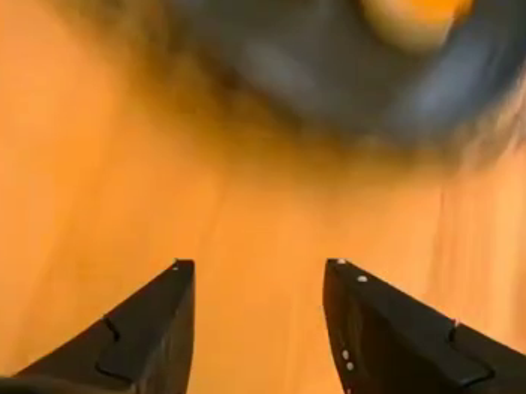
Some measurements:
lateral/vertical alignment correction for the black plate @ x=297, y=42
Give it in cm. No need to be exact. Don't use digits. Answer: right: three centimetres; up: five centimetres
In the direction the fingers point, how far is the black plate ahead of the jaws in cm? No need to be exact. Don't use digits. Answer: twelve centimetres
